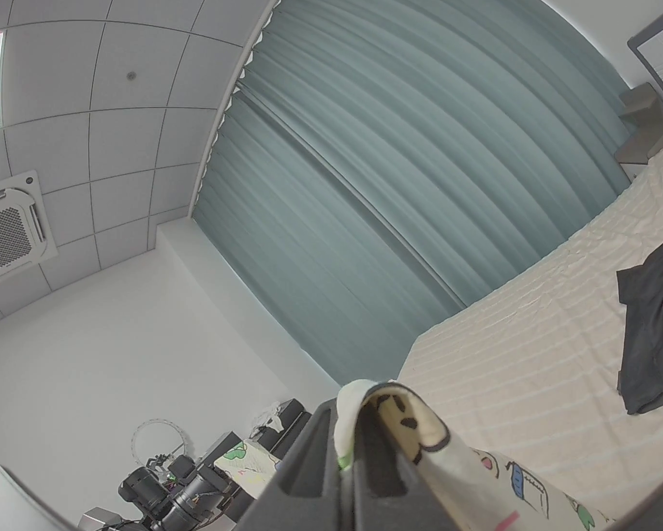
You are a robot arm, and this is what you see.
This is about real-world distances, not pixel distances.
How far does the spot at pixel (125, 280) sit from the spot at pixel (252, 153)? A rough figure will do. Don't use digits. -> Two hundred centimetres.
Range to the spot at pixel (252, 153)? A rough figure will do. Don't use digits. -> Two hundred four centimetres.
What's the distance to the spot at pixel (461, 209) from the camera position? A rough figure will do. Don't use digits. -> One hundred thirty-eight centimetres.
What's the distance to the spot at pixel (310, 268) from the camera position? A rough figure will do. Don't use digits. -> Two hundred sixteen centimetres.
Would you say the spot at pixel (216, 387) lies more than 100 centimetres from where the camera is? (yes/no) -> Yes.
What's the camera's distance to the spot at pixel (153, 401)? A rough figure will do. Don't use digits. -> One hundred eighty-three centimetres.
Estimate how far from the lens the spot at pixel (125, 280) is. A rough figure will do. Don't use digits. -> Two hundred thirty-two centimetres.
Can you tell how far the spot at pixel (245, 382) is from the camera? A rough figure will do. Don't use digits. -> Two hundred thirty-seven centimetres.
